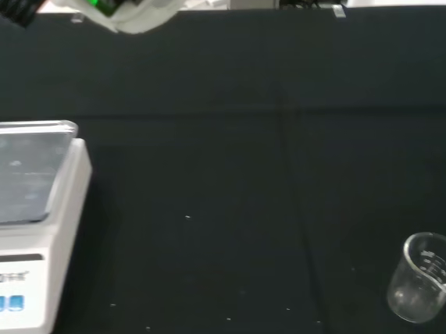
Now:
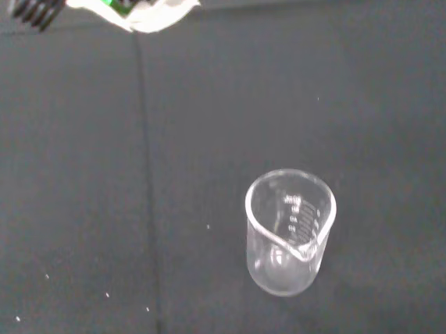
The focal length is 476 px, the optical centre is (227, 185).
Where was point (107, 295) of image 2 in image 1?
[288, 308]
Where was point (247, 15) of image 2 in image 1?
[362, 113]
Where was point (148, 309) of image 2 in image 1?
[318, 322]
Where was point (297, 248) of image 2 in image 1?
[442, 285]
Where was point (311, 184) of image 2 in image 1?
out of view
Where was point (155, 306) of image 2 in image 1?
[322, 319]
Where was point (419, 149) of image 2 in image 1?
out of view
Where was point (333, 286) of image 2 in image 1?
out of view
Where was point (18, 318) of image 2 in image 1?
[228, 317]
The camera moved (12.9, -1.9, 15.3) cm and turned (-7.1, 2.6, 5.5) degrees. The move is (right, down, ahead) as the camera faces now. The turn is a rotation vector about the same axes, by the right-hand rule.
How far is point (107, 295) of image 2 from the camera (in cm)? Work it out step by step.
Match in image 1: (288, 308)
Lens distortion: small
Corrected for the turn = (288, 308) rotated by (7.1, -2.6, -5.5) degrees = (273, 241)
Parallax in x = 273 − 107 = 166 px
Pixels from centre = 273 − 227 = 46 px
Depth = (focal length × move right − pixels from centre × move ahead) ÷ parallax = (476 × 12.9 − 46 × 15.3) ÷ 166 = (6140.4 − 703.8) ÷ 166 = 5436.6 ÷ 166 = 32.8 cm
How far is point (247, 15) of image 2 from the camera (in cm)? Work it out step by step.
Match in image 1: (362, 113)
Lens distortion: small
Corrected for the turn = (362, 113) rotated by (7.1, -2.6, -5.5) degrees = (332, 41)
Parallax in x = 332 − 247 = 85 px
Pixels from centre = 332 − 227 = 105 px
Depth = (focal length × move right − pixels from centre × move ahead) ÷ parallax = (476 × 12.9 − 105 × 15.3) ÷ 85 = (6140.4 − 1606.5) ÷ 85 = 4533.9 ÷ 85 = 53.3 cm
